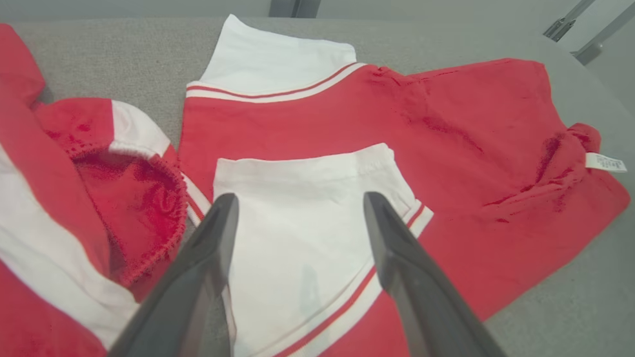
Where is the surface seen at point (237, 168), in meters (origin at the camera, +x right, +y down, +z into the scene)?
(-0.048, -0.006, 0.191)

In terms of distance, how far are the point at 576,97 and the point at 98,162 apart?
62.4 centimetres

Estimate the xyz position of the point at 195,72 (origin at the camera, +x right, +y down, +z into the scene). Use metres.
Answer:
(-0.102, -0.088, 0.257)

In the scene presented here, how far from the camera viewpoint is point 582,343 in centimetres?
25.3

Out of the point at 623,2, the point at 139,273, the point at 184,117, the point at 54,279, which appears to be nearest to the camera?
the point at 54,279

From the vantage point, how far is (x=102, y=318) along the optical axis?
0.354ft

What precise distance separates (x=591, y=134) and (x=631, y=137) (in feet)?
0.834

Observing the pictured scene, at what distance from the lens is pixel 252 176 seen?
0.635 ft

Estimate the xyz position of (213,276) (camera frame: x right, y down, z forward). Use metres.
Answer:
(-0.027, 0.026, 0.084)

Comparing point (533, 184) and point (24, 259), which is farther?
point (533, 184)

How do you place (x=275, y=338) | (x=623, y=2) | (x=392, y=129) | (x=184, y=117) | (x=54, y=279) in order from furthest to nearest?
(x=623, y=2), (x=392, y=129), (x=184, y=117), (x=275, y=338), (x=54, y=279)

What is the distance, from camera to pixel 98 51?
24.4 centimetres

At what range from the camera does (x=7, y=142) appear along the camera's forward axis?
13.3 cm

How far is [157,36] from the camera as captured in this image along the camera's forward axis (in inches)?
10.83

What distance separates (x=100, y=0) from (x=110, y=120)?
0.442m

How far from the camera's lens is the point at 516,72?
357 millimetres

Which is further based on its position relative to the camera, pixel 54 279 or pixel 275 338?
pixel 275 338

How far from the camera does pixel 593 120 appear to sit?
463 millimetres

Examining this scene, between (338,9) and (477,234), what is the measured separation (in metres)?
0.612

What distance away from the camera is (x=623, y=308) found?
0.287 metres

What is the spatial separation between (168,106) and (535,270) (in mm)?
303

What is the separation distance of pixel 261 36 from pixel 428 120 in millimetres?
178

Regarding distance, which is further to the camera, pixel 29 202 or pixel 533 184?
pixel 533 184
